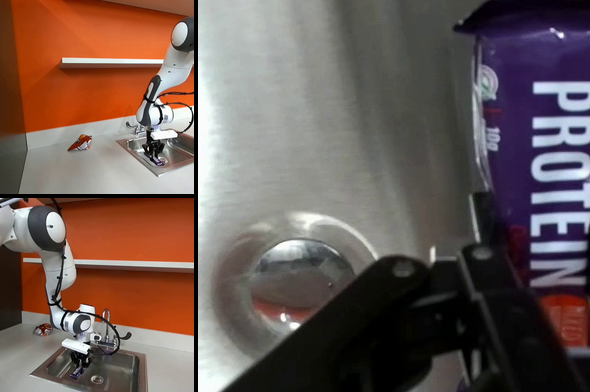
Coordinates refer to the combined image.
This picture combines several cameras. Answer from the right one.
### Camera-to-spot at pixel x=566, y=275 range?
approximately 5.7 in

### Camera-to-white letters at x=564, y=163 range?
approximately 5.3 in

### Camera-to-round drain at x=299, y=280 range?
approximately 8.6 in

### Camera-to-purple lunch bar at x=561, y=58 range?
approximately 4.9 in

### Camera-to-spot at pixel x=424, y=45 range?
approximately 7.3 in

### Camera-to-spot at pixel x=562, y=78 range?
approximately 5.0 in

